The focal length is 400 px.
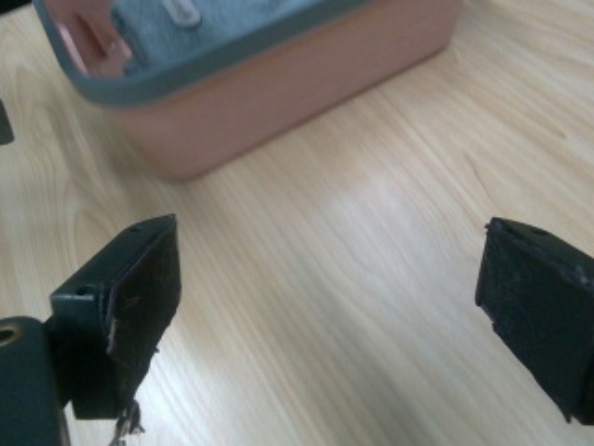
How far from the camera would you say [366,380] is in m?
0.192

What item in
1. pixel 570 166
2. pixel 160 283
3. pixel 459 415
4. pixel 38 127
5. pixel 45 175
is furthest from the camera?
pixel 38 127

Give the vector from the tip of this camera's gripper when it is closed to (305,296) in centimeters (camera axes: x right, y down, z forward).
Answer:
(-0.2, 3.3, 10.3)

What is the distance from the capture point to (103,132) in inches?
11.42

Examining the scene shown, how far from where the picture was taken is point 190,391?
19.6 cm

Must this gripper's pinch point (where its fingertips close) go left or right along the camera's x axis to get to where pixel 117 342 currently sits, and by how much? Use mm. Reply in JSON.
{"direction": "left", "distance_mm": 36}

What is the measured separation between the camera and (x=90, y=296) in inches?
2.44

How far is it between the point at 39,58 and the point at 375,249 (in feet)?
1.078

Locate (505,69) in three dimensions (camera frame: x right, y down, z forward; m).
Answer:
(0.148, -0.109, 0.287)

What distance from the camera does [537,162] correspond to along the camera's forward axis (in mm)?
246

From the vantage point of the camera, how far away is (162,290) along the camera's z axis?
0.279 ft

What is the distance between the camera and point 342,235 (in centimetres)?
23.2

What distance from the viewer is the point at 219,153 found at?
0.254m

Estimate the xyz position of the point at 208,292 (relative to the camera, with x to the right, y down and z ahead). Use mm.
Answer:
(-49, 38, 221)

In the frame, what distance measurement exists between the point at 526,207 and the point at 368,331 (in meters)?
0.117

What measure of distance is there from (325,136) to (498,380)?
171 millimetres

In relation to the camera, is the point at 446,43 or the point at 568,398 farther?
the point at 446,43

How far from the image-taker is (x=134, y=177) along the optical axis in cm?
26.7

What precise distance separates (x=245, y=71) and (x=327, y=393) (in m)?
0.166

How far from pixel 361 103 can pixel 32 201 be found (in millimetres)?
232

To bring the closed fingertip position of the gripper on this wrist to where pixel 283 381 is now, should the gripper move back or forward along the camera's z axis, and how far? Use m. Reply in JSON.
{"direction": "forward", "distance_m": 0.082}

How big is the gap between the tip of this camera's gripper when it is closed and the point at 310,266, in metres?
0.113

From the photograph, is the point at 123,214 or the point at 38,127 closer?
the point at 123,214

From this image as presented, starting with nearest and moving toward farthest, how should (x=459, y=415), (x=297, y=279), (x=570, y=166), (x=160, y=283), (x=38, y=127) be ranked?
(x=160, y=283) → (x=459, y=415) → (x=297, y=279) → (x=570, y=166) → (x=38, y=127)

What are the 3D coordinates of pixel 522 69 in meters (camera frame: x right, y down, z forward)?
(0.159, -0.108, 0.286)

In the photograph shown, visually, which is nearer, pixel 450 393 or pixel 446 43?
pixel 450 393

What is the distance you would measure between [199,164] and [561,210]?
213mm
